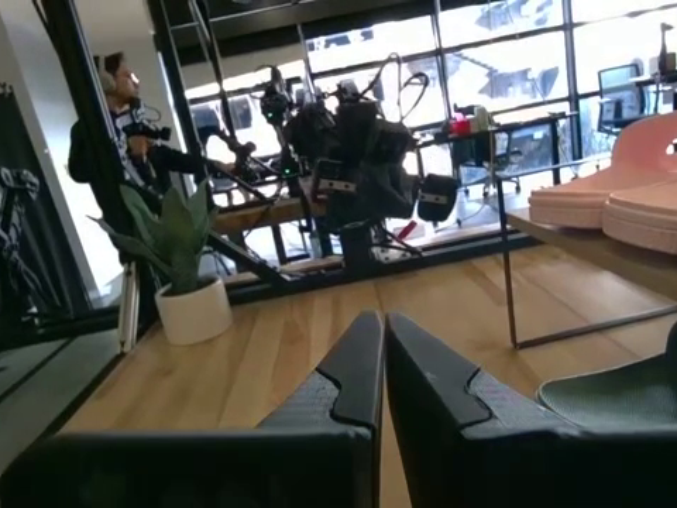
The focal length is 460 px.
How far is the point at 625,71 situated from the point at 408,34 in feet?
5.946

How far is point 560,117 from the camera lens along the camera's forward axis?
3.739m

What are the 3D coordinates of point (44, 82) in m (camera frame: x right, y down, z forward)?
(-2.023, -1.181, 3.187)

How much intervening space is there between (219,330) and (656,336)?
54.7 cm

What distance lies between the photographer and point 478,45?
3.592 metres

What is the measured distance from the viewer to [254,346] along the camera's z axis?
61.2cm

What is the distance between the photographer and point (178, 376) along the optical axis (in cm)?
57.9

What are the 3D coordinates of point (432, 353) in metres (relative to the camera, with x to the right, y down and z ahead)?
(0.017, 0.018, 0.081)

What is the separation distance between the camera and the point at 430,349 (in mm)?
83

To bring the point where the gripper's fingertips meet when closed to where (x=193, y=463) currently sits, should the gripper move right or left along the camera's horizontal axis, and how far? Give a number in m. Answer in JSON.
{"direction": "left", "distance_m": 0.024}

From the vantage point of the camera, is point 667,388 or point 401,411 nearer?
point 401,411

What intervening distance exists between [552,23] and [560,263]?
12.150ft

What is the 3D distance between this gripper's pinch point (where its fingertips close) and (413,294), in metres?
0.570

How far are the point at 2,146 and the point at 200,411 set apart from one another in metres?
3.528

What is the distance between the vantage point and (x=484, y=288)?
0.637 metres

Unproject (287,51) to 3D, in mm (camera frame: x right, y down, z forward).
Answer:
(-376, -1492, 3387)

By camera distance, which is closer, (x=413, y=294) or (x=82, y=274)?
(x=413, y=294)

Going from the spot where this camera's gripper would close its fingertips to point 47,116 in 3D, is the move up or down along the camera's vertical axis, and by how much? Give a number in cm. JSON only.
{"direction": "up", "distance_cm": 97.0}

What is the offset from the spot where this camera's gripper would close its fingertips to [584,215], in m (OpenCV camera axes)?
(0.157, -0.046, 0.203)

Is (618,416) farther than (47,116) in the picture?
No

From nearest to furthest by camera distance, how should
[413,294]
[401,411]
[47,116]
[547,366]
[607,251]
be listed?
[401,411]
[607,251]
[547,366]
[413,294]
[47,116]

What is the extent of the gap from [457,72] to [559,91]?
0.869m

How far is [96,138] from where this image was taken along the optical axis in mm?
726

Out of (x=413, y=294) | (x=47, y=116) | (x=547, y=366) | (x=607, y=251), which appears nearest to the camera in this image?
(x=607, y=251)

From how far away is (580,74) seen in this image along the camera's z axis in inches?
143.88

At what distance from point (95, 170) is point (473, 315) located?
0.617m

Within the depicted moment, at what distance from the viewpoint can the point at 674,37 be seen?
3.423m
